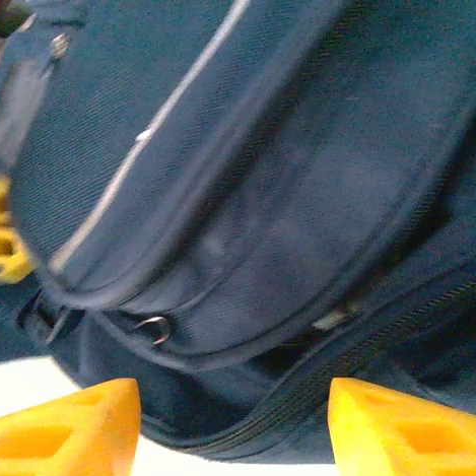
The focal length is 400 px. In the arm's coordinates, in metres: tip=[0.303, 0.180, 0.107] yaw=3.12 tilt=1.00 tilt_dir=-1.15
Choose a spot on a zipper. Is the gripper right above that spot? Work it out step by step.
Zipper: at (287, 410)
Going straight down, the gripper lands at: (286, 402)
Gap right in the picture ≈ -0.001 m
Gap up in the picture ≈ -0.002 m
Picture right, in the arm's axes = (cos(yaw), sin(yaw)) = (cos(3.12), sin(3.12)) = (-1.000, 0.022)
Picture up, in the arm's axes = (-sin(yaw), cos(yaw)) = (-0.022, -1.000)
Move = gap right * picture right + gap up * picture up = -0.001 * (-1.000, 0.022) + (-0.002) * (-0.022, -1.000) = (0.001, 0.002) m
Goal = tip + move = (0.303, 0.180) + (0.001, 0.002) = (0.304, 0.182) m
Distance to move = sqrt(0.001^2 + 0.002^2) = 0.002 m
Lined up (within 0.02 m)? 0.002 < 0.02, so yes
